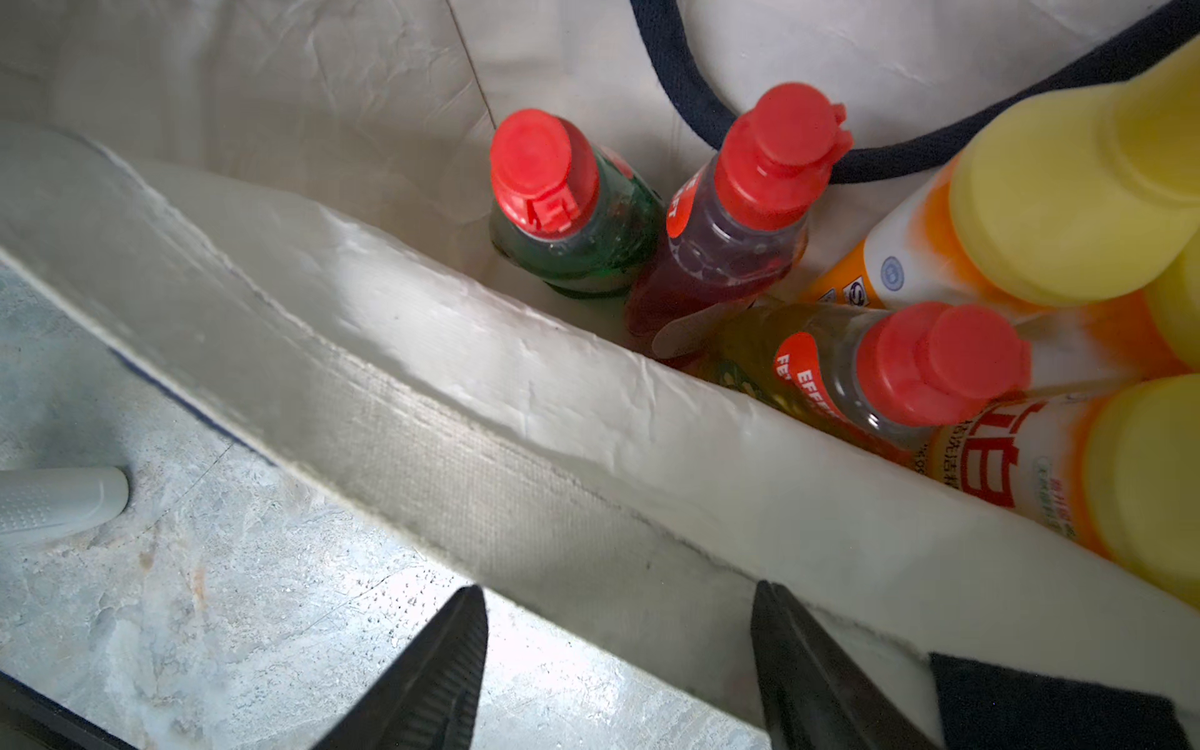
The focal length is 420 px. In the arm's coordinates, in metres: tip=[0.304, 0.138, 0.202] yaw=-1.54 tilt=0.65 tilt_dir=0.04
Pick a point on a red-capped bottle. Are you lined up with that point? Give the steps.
Red-capped bottle: pixel (735, 238)
Where the gripper would land if lowered vertically: (615, 508)
Offset right in the picture ≈ 0.039 m
Offset up in the picture ≈ 0.099 m
Picture right, in the arm's axes = (cos(yaw), sin(yaw)) = (cos(-1.54), sin(-1.54)) = (0.031, -1.000)
Picture up, in the arm's axes = (-sin(yaw), cos(yaw)) = (1.000, 0.031)
Move = offset right · picture right + offset up · picture up = 0.039 · (0.031, -1.000) + 0.099 · (1.000, 0.031) = (0.100, -0.036) m
New position = tip + move = (0.304, 0.138) + (0.100, -0.036) = (0.404, 0.102) m
Length of the move = √(0.100² + (-0.036)²) = 0.106 m
Lined up (within 0.02 m)? 0.106 ≥ 0.02, so no
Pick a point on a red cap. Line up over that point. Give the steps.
Red cap: pixel (944, 355)
Where the gripper would land if lowered vertically: (615, 508)
Offset right in the picture ≈ 0.075 m
Offset up in the picture ≈ 0.054 m
Picture right, in the arm's axes = (cos(yaw), sin(yaw)) = (cos(-1.54), sin(-1.54)) = (0.031, -1.000)
Picture up, in the arm's axes = (-sin(yaw), cos(yaw)) = (1.000, 0.031)
Move = offset right · picture right + offset up · picture up = 0.075 · (0.031, -1.000) + 0.054 · (1.000, 0.031) = (0.056, -0.073) m
New position = tip + move = (0.304, 0.138) + (0.056, -0.073) = (0.360, 0.065) m
Length of the move = √(0.056² + (-0.073)²) = 0.092 m
Lined up already (within 0.02 m)? 0.092 ≥ 0.02, so no
